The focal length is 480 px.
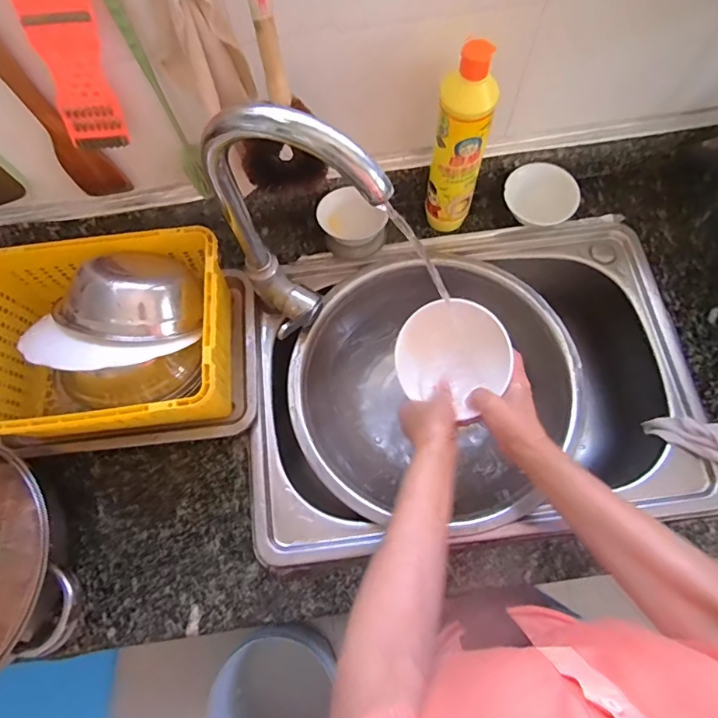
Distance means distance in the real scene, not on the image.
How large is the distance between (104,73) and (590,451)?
0.733 meters

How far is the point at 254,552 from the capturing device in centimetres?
54.1

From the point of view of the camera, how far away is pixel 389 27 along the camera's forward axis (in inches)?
20.09

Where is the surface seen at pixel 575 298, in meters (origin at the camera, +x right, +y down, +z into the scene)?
(0.323, -0.091, 0.714)

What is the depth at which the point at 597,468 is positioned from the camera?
26.61 inches

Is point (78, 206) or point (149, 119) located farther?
point (78, 206)

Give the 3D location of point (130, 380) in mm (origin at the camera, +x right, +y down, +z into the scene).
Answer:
(-259, 24, 542)

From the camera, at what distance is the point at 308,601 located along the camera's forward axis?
0.516 m

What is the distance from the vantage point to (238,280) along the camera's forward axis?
2.097 feet

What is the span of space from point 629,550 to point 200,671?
6.062 ft

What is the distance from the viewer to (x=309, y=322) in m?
0.582

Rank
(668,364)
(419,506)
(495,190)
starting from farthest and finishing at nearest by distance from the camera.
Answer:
(495,190), (668,364), (419,506)

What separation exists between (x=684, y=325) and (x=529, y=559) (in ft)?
1.151

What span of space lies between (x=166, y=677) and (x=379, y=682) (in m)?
1.722

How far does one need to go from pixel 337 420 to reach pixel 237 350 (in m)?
0.164

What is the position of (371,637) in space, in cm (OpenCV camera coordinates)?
(0.9, 20.3, 34.9)

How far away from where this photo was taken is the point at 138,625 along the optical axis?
518 mm

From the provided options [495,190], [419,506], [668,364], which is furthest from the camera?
[495,190]

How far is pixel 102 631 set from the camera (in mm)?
520

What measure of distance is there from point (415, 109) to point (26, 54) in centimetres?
40.1

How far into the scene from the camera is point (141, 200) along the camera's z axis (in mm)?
627

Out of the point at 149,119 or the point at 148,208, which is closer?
the point at 149,119

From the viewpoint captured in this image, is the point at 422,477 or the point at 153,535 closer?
the point at 422,477
